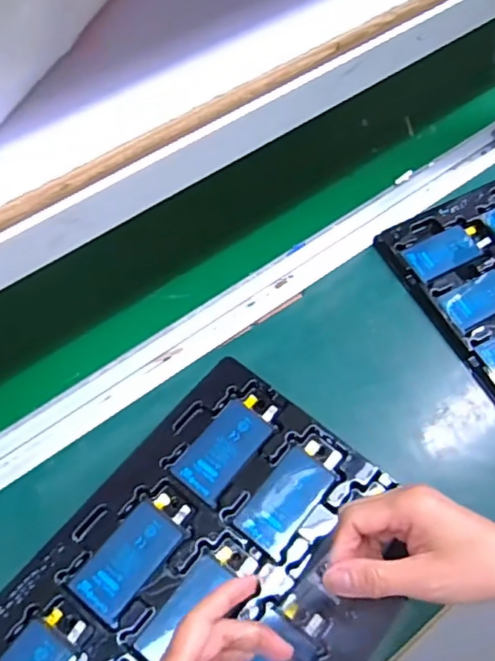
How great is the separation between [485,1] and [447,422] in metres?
0.349

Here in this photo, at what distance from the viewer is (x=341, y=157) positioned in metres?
0.725

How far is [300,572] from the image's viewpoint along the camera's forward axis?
1.388ft

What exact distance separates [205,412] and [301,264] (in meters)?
0.207

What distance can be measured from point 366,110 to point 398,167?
82 millimetres

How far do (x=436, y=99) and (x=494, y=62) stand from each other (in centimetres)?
10.8

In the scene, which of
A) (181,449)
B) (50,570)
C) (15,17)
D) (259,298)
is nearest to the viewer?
(15,17)

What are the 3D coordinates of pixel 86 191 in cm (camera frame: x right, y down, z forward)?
(-9.6, -8.2, 36.3)

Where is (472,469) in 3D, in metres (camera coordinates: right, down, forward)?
(0.200, 0.124, 0.504)

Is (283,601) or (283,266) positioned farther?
(283,266)

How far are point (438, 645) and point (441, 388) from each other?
257mm

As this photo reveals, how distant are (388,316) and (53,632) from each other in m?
0.402

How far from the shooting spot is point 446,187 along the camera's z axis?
0.646 m

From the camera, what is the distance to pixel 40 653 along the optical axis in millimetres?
394

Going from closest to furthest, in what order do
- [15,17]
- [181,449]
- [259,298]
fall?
1. [15,17]
2. [181,449]
3. [259,298]

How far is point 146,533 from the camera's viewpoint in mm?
435

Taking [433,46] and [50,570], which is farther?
[433,46]

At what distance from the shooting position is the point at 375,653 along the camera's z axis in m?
0.402

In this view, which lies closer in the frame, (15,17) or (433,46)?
(15,17)

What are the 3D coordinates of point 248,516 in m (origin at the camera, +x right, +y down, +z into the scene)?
(0.002, 0.145, 0.443)

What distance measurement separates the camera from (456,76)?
0.711m

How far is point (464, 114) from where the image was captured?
69.7 centimetres

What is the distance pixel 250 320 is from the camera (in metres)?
0.582
